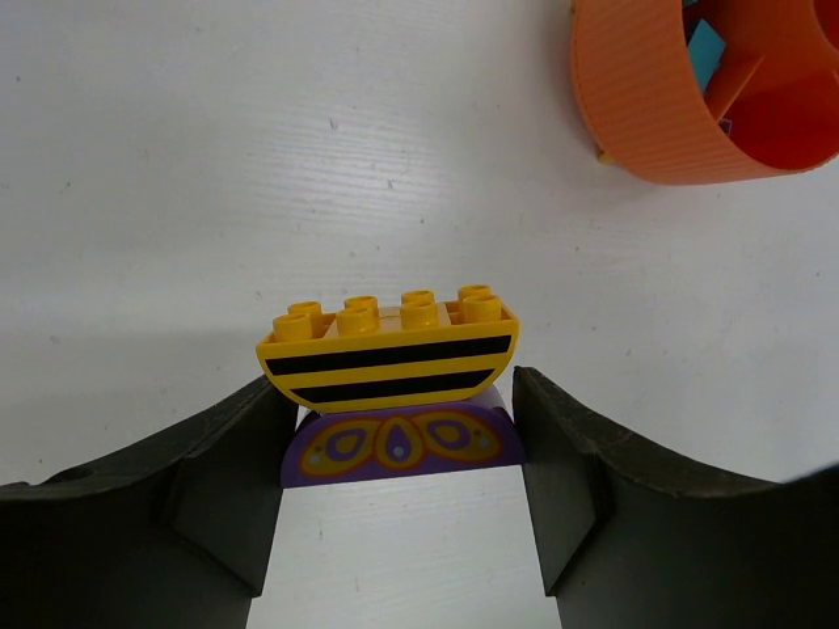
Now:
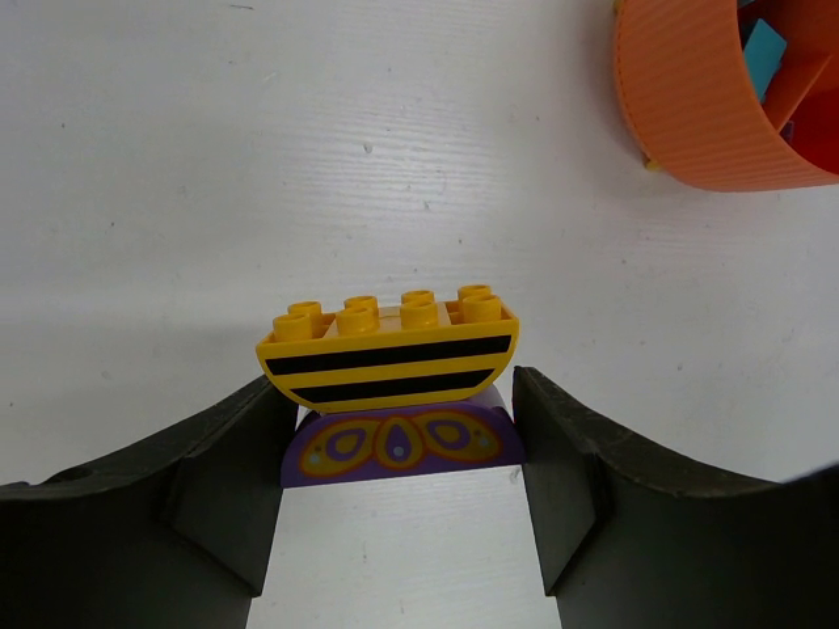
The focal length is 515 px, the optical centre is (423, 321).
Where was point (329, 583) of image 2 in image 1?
[285, 561]
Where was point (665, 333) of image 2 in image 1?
[615, 319]
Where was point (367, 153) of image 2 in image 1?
[333, 130]
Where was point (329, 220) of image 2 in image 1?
[294, 194]
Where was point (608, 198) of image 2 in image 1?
[564, 187]
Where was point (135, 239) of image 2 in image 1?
[93, 202]
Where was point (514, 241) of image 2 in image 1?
[474, 224]
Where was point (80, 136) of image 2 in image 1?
[35, 93]
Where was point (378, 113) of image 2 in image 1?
[345, 91]
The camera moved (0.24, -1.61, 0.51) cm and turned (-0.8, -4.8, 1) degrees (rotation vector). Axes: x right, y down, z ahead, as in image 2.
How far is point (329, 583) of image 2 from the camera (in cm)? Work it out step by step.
Match in image 1: (285, 561)
Lens distortion: small
Corrected for the turn = (285, 561) rotated by (0.8, 4.8, -1) degrees = (335, 550)
Parallax in y = 550 - 583 = -33 px
Pixels from centre = 550 - 321 = 229 px
Depth = (focal length · move down - pixels from centre · move ahead) / parallax = (515 · (-1.61) - 229 · 0.51) / (-33) = (-829.15 - 116.79) / (-33) = -945.94 / (-33) = 28.7 cm
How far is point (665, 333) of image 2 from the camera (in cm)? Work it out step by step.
Match in image 1: (615, 319)
Lens distortion: small
Corrected for the turn = (615, 319) rotated by (0.8, 4.8, -1) degrees = (666, 308)
Parallax in y = 308 - 333 = -25 px
Pixels from centre = 308 - 321 = -13 px
Depth = (focal length · move down - pixels from centre · move ahead) / parallax = (515 · (-1.61) - (-13) · 0.51) / (-25) = (-829.15 - (-6.63)) / (-25) = -822.52 / (-25) = 32.9 cm
